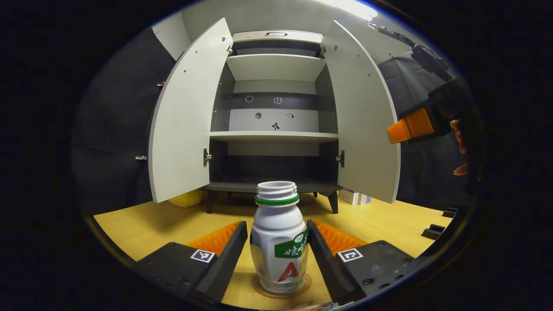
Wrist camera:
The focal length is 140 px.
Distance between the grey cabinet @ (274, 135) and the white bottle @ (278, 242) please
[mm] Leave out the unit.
404
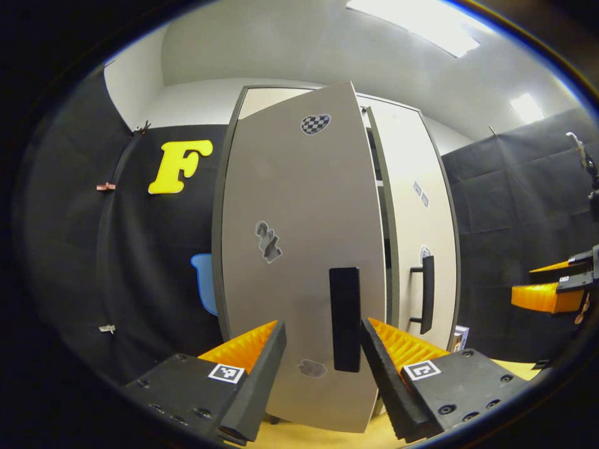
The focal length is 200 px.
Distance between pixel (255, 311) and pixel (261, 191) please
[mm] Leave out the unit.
222
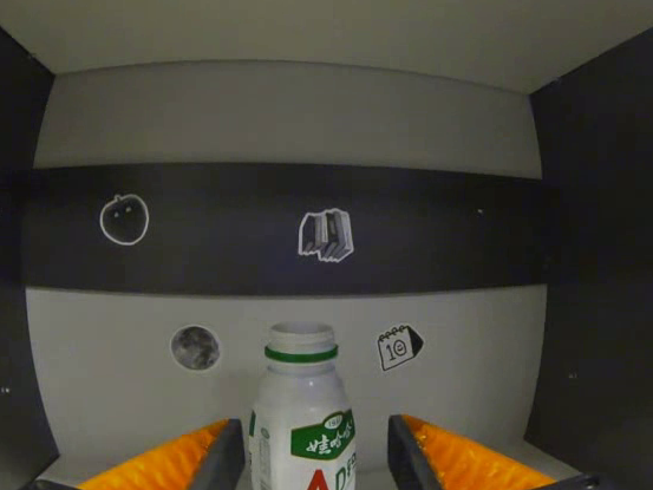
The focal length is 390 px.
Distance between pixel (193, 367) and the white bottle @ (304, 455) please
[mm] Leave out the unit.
149
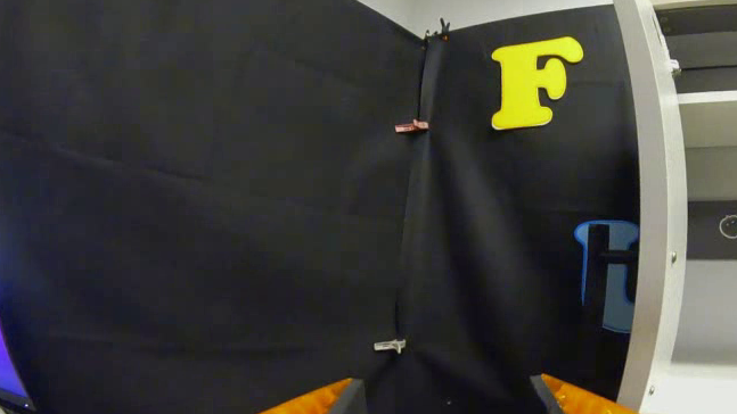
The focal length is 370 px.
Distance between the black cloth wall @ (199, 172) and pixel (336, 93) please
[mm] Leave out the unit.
419
